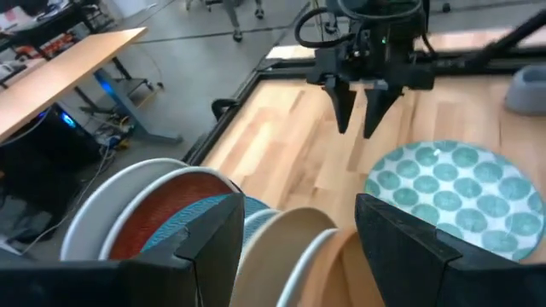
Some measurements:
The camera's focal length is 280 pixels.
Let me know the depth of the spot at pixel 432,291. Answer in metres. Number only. 0.062
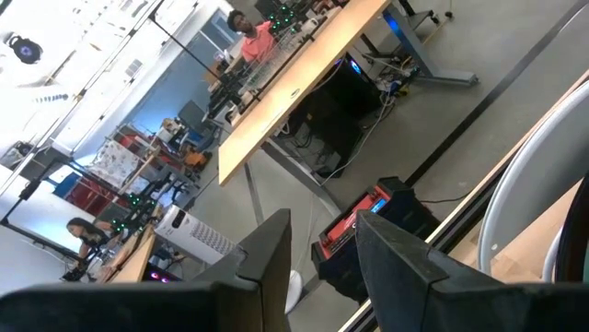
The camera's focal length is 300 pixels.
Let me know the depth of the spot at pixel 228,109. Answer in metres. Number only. 2.722
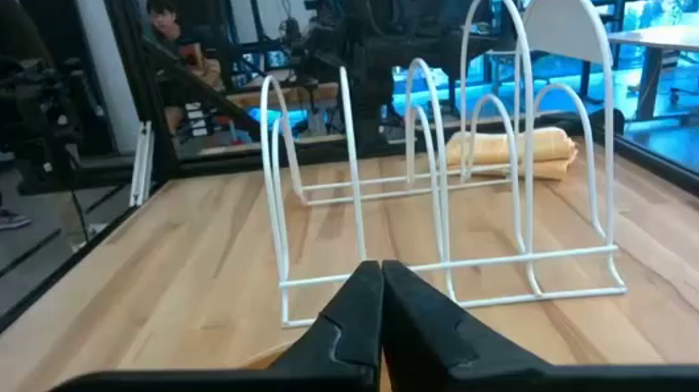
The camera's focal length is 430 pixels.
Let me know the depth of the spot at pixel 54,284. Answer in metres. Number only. 0.466
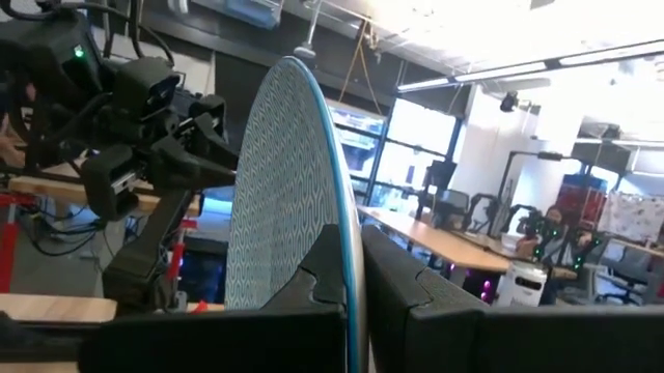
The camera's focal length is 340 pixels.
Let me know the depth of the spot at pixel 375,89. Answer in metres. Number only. 4.983
